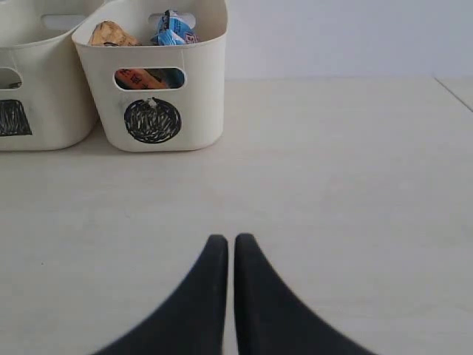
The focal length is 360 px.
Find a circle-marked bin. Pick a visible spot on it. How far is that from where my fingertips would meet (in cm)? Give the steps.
Where the fingertips would meet: at (233, 258), depth ≈ 12.0 cm
Circle-marked bin: at (191, 126), depth ≈ 45.3 cm
Ahead = object depth - fingertip depth = 45.3 - 12.0 = 33.3 cm
Right of the fingertips ≈ -5.5 cm
Down from the fingertips ≈ -7.6 cm
Distance = √(ahead² + right² + down²) = √(33.3² + (-5.5)² + (-7.6)²) = 34.6 cm
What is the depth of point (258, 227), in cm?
36.3
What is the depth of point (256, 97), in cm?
61.5
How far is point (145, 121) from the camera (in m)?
0.445
